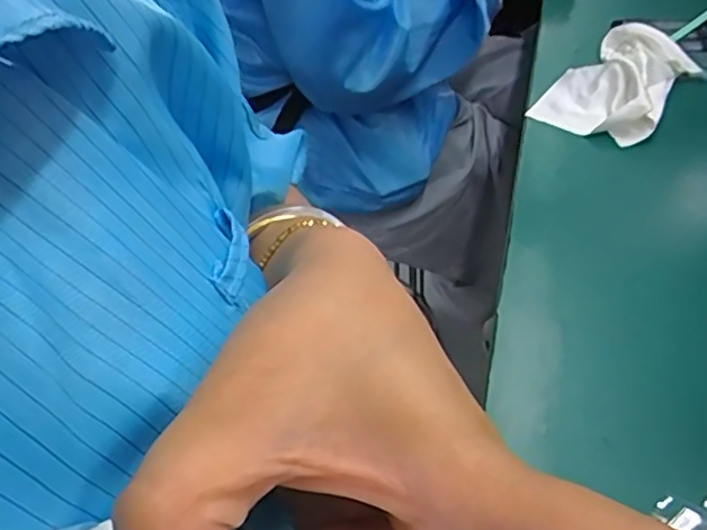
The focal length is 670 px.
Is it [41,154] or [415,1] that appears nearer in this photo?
[41,154]

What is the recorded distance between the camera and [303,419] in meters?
0.13

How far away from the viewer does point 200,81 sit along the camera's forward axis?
0.20 m

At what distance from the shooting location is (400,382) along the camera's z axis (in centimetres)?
13.5

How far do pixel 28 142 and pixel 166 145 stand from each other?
0.05m

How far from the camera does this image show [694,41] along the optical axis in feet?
1.92

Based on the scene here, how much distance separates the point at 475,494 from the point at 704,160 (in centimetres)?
51.4

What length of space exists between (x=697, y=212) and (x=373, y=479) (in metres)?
0.51

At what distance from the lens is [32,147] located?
14.1 centimetres

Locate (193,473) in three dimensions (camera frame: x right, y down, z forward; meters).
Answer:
(-0.028, 0.037, 0.117)

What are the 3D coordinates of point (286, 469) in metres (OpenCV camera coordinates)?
(-0.013, 0.039, 0.125)

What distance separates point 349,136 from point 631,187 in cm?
33.7

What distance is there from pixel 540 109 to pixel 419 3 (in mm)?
198

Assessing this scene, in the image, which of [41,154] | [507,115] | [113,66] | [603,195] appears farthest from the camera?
[507,115]

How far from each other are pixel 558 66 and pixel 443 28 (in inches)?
5.27

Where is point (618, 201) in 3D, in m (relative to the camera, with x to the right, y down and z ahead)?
(0.219, -0.052, 0.553)

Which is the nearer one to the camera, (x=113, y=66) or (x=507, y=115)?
(x=113, y=66)

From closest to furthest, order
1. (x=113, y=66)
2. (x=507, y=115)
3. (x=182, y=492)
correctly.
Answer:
(x=182, y=492)
(x=113, y=66)
(x=507, y=115)

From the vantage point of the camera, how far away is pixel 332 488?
128 mm

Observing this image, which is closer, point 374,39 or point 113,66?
point 113,66

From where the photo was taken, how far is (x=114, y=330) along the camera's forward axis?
0.14 metres

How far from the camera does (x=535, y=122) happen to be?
0.53m

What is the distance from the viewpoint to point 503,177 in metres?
0.83
